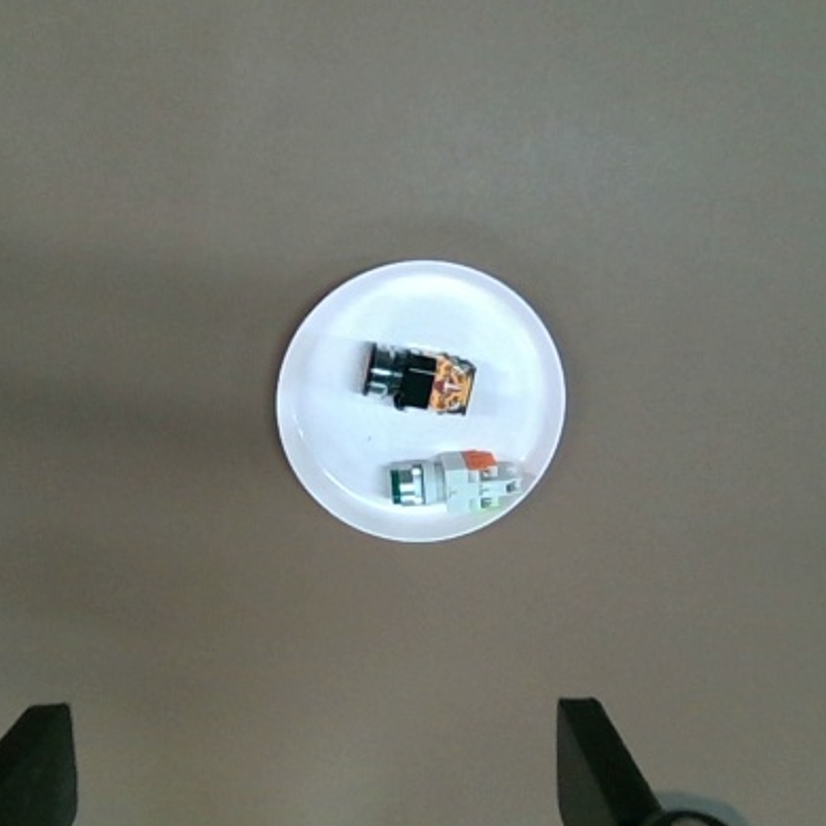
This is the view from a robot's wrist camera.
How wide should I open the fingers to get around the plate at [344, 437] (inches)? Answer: 7.3in
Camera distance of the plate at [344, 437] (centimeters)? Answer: 54.4cm
